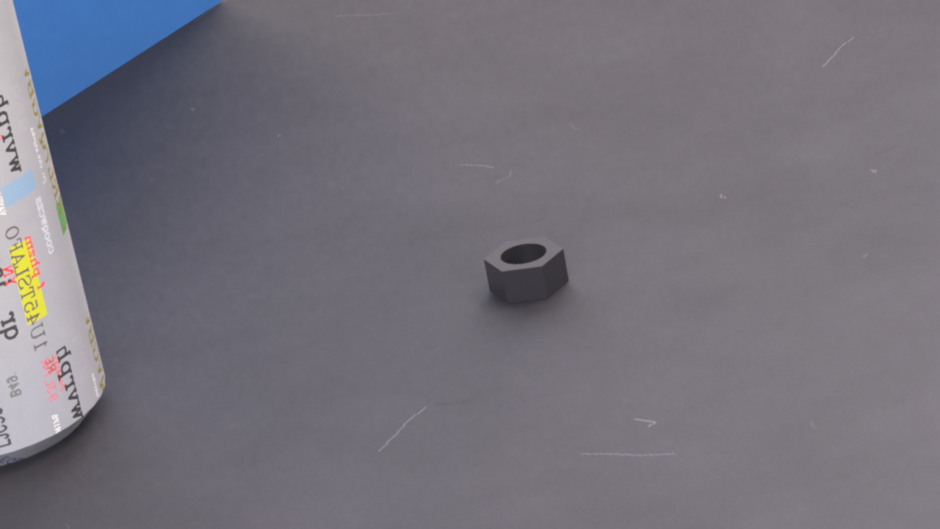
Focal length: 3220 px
Operator: What's the depth of the point at 430,327 in this frame (m)?
Robot: Along the camera's viewing axis, the point at 430,327 is 0.877 m out.
Operator: What's the depth of the point at 29,163 in this frame (m)?
Robot: Along the camera's viewing axis, the point at 29,163 is 0.824 m out.
Operator: What's the depth of the point at 506,303 in this frame (m)?
Robot: Along the camera's viewing axis, the point at 506,303 is 0.883 m out.
Operator: What's the depth of the point at 665,524 in this frame (m)?
Robot: Along the camera's viewing axis, the point at 665,524 is 0.758 m out.
Operator: What's the depth of the point at 689,233 in this frame (m)?
Robot: Along the camera's viewing axis, the point at 689,233 is 0.903 m out.
Operator: What's the depth of the point at 40,214 in this frame (m)?
Robot: Along the camera's viewing axis, the point at 40,214 is 0.829 m out.
Operator: Determine the distance from the point at 665,524 to the point at 506,303. Report lengths in m.
Robot: A straight line from the point at 665,524 to the point at 506,303 would be 0.139 m long.
